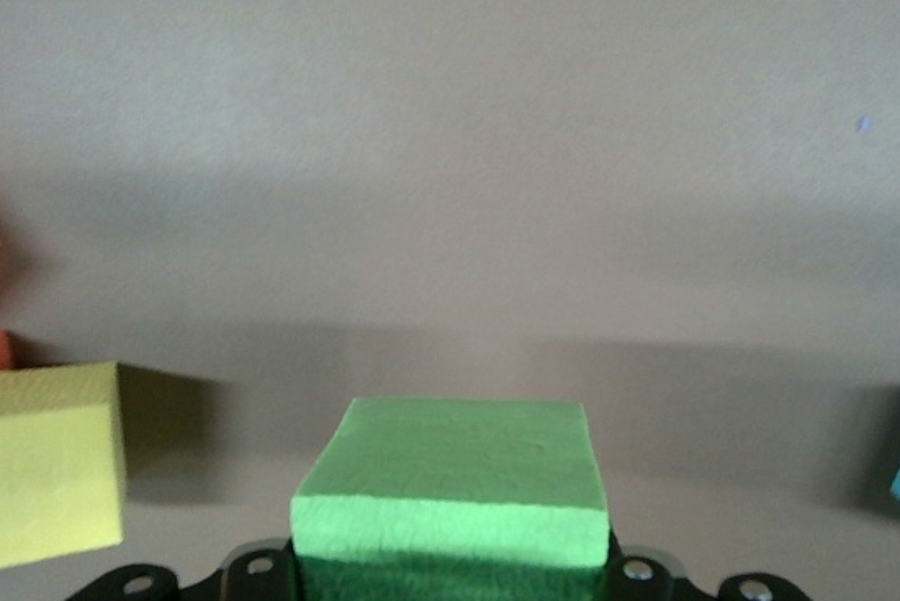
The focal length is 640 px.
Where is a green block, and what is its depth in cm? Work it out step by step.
Location: (452, 524)
Endpoints: (293, 537), (607, 537)
Span in pixels = 607 − 293 = 314 px
Real span ≈ 6.0 cm
Distance from the camera = focal length × real span / span in pixels = 640 × 6.0 / 314 = 12.2 cm
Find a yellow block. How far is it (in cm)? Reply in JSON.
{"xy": [48, 431], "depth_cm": 24.9}
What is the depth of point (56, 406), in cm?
25.4
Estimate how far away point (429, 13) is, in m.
0.271
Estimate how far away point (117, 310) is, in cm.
30.3
